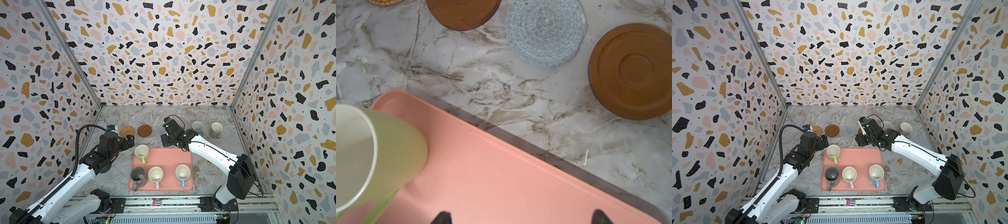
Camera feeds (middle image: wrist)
Say how far the tool tip is from the tray at pixel 517,155. Roughly is fine. Say it as you would aloud.

eighteen centimetres

